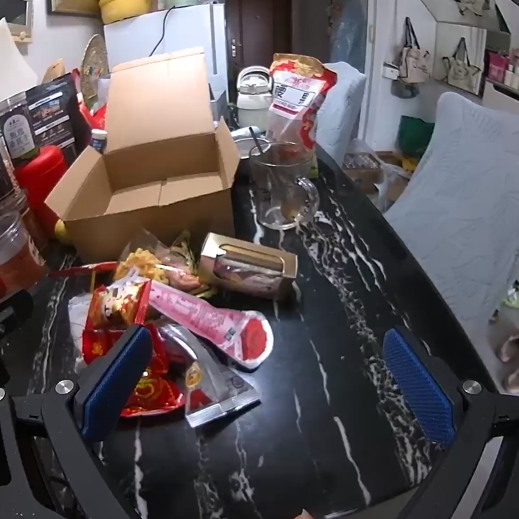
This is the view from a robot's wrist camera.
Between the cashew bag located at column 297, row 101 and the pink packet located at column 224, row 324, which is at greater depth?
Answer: That's the cashew bag.
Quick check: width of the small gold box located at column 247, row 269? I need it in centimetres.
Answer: My estimate is 5.6 centimetres.
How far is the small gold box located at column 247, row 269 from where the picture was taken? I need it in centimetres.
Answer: 29.4 centimetres.
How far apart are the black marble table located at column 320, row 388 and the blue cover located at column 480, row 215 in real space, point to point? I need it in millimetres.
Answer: It's about 547 millimetres.
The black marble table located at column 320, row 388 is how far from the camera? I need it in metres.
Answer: Roughly 0.235 metres.
